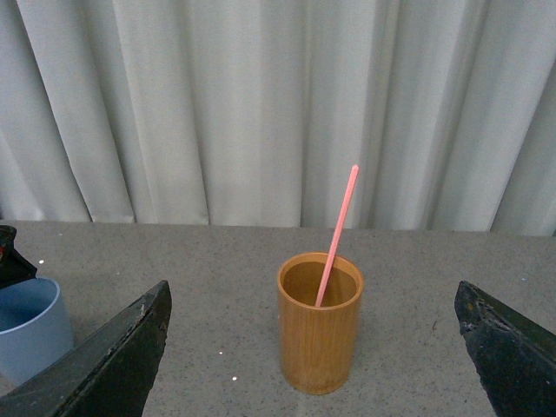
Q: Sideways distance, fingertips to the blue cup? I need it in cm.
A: 24.3 centimetres left
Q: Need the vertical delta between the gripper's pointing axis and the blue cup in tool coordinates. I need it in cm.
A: 19.3 centimetres down
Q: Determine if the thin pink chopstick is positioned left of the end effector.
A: no
